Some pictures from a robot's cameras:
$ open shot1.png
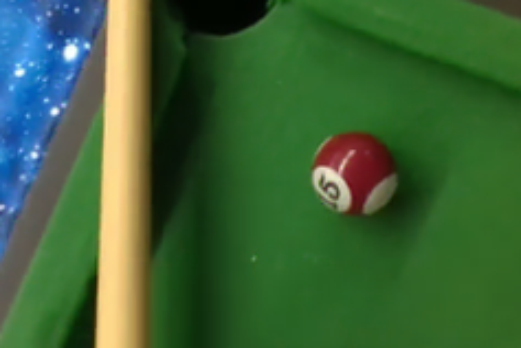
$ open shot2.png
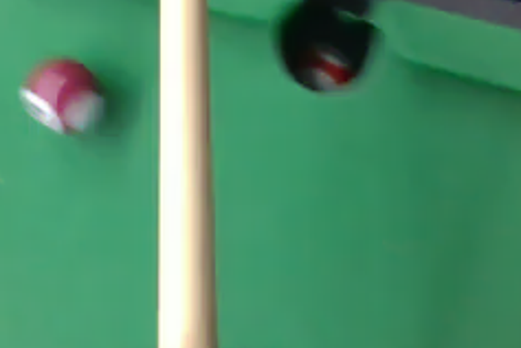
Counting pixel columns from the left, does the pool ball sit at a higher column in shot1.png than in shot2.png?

Yes.

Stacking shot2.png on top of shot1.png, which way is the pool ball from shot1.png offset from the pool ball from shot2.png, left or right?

Right.

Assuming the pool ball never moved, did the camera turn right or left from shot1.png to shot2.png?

Right.

